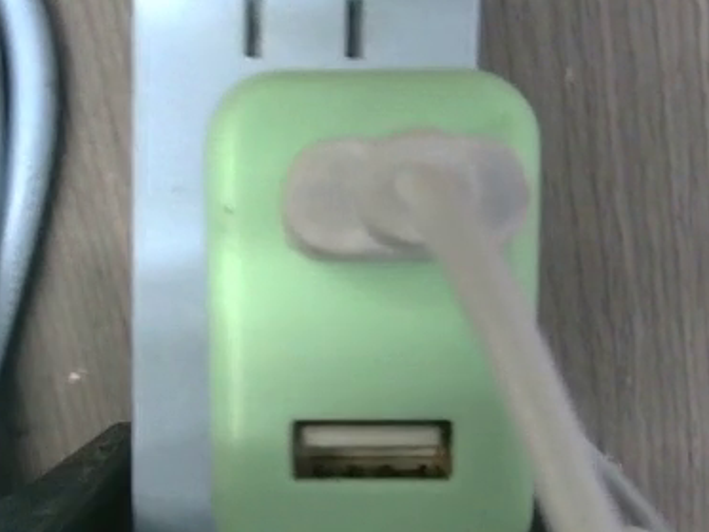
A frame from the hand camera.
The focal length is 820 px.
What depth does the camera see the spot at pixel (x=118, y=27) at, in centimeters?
about 13.9 centimeters
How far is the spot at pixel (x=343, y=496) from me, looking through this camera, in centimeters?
about 6.7 centimeters
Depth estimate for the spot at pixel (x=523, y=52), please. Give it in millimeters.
about 146 millimeters
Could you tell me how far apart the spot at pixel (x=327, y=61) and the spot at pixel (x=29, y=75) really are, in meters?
about 0.058 meters
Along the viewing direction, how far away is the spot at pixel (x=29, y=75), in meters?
about 0.134 meters
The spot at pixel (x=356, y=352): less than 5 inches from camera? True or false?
true
